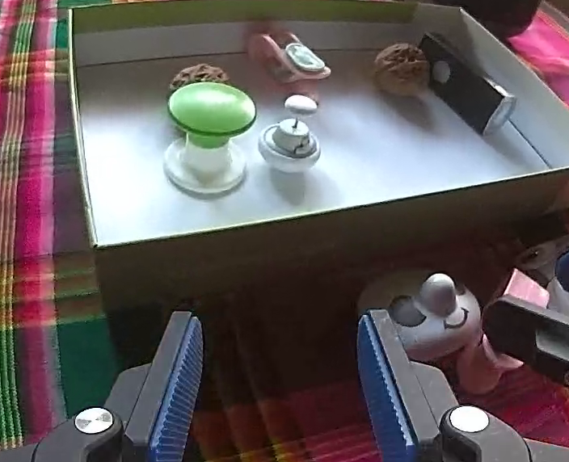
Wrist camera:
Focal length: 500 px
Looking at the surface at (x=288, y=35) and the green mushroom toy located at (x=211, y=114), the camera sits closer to the green mushroom toy located at (x=211, y=114).
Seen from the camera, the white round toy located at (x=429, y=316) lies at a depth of 153 millimetres.
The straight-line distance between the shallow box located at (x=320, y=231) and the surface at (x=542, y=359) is 77 millimetres.
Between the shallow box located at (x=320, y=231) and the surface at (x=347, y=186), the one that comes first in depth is the shallow box located at (x=320, y=231).
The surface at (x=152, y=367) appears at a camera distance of 96 millimetres.
